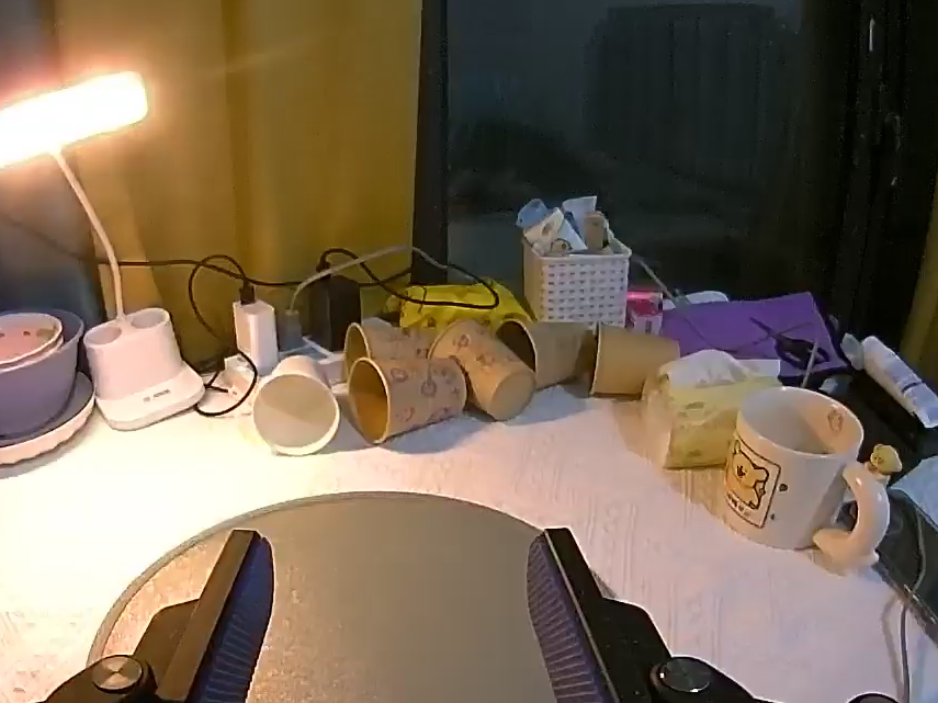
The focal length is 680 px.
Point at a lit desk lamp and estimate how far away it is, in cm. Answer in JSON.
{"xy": [47, 121], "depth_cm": 40.9}
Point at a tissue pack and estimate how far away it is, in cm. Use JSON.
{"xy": [705, 406], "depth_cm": 49.7}
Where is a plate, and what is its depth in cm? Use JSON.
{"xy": [15, 450], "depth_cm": 50.8}
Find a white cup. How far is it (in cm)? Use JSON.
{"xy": [296, 411], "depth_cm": 55.6}
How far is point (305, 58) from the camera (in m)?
0.567
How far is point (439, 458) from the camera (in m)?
0.544
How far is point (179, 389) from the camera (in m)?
0.629
